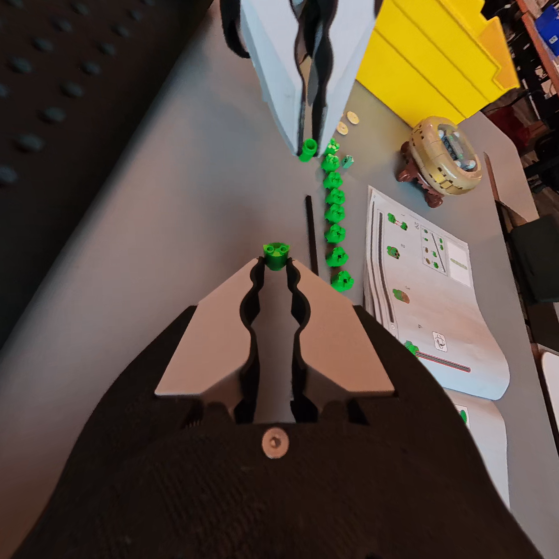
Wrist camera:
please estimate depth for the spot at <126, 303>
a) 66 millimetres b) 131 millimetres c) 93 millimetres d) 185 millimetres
b) 131 millimetres
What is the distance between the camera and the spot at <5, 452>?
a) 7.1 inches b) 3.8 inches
b) 3.8 inches
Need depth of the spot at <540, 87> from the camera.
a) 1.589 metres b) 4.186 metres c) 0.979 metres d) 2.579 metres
a) 1.589 metres
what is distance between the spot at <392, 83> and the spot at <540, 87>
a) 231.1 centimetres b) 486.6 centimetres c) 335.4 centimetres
a) 231.1 centimetres
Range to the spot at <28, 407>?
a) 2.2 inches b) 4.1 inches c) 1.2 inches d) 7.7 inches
b) 4.1 inches
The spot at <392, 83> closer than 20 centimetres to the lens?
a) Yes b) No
b) No
